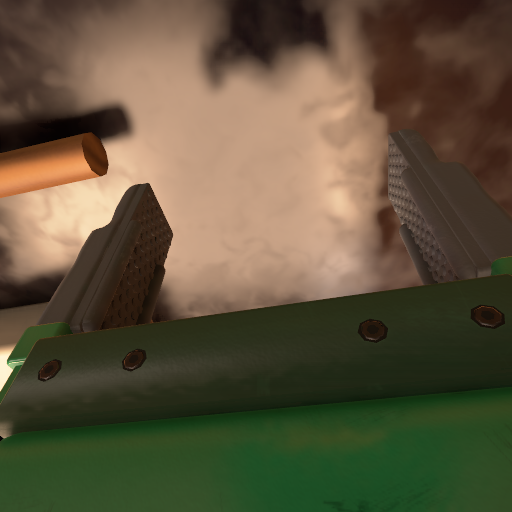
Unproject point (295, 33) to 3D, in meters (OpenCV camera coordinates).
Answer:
(0.023, -0.129, 0.210)

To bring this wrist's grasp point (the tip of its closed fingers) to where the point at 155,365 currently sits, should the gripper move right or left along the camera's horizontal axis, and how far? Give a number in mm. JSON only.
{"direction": "left", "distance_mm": 24}

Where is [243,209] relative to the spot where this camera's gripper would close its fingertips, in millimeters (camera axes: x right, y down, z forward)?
(-16, -9, 139)

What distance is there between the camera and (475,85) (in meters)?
0.227

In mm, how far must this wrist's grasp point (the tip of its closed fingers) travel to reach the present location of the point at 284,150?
117

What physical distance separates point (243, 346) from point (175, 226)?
250 millimetres

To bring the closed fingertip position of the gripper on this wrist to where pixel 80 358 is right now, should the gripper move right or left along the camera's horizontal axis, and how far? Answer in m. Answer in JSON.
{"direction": "left", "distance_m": 0.040}

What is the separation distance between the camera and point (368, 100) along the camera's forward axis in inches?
9.21

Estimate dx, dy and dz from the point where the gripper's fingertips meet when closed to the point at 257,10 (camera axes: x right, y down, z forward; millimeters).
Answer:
(-5, -110, 52)

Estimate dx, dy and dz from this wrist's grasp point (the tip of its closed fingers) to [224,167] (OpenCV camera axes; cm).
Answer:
(-2.9, -3.7, 11.6)

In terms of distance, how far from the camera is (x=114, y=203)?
289 millimetres

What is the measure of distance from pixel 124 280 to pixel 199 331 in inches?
2.33

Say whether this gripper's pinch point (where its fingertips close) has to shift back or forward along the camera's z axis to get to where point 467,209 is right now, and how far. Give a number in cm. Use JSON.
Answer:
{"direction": "back", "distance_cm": 5.9}

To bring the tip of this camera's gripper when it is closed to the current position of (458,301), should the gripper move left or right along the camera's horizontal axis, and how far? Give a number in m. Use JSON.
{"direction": "right", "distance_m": 0.028}

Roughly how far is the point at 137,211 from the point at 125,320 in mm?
42

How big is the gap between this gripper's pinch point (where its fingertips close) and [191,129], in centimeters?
12.4

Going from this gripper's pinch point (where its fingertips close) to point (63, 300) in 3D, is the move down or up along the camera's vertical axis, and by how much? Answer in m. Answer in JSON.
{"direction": "down", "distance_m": 0.040}

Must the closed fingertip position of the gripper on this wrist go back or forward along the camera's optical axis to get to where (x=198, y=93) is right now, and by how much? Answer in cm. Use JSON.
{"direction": "forward", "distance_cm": 8.2}

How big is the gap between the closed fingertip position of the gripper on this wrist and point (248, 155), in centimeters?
11.8

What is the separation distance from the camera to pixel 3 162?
0.737 feet
